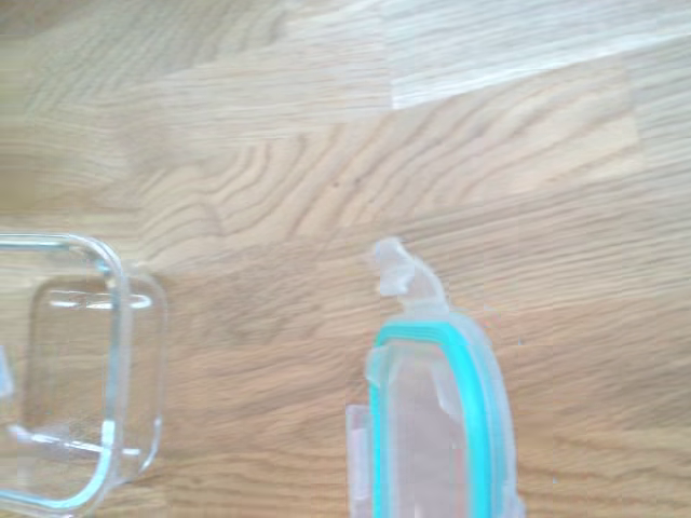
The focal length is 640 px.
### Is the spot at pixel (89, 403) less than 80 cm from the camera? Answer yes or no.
yes

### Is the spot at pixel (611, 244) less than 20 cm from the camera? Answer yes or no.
no

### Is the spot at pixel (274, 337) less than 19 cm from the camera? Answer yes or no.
no

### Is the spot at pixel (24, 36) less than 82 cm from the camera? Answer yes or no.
yes

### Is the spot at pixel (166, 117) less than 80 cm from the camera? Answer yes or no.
yes

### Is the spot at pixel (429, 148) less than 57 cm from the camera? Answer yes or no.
yes

